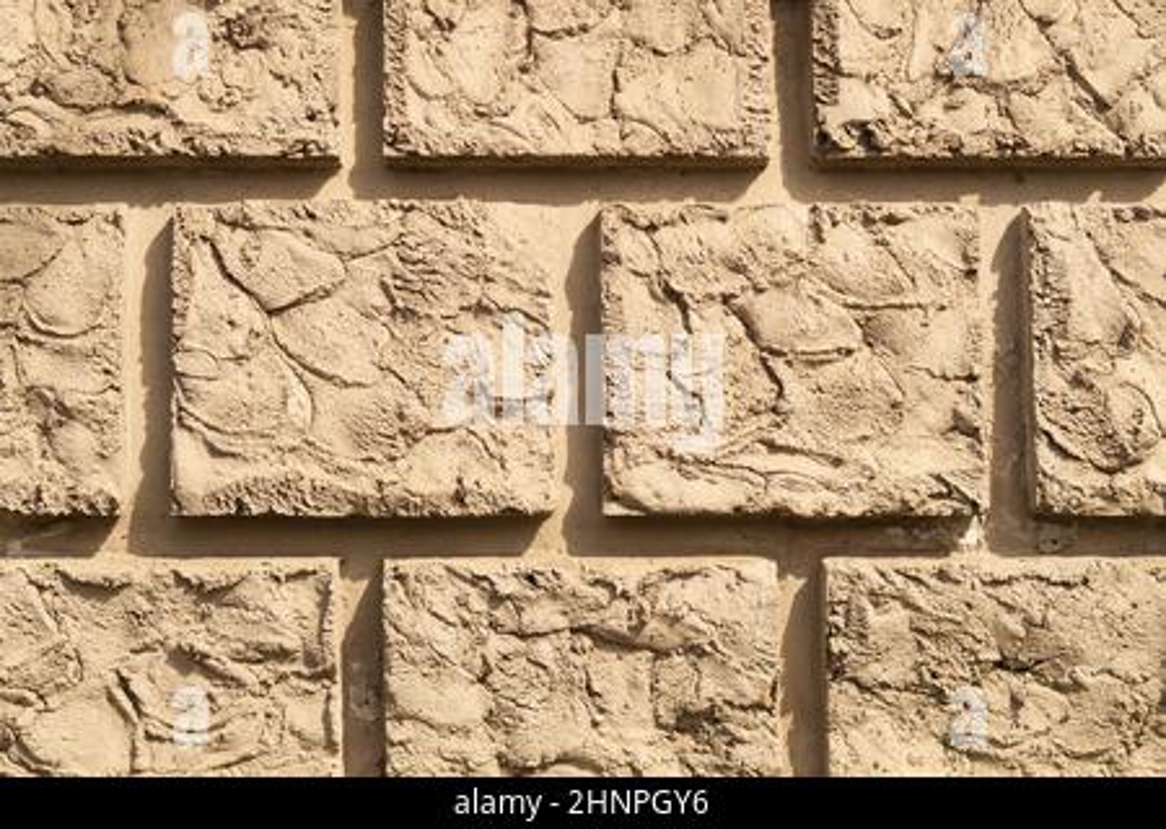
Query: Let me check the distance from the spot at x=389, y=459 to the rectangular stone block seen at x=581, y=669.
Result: around 0.9ft
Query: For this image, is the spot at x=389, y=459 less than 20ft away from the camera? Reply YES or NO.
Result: YES
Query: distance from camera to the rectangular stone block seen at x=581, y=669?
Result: around 8.4ft
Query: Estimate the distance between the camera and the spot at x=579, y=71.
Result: around 8.5ft
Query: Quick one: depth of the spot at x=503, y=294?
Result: around 8.4ft
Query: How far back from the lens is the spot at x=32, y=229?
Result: around 8.4ft
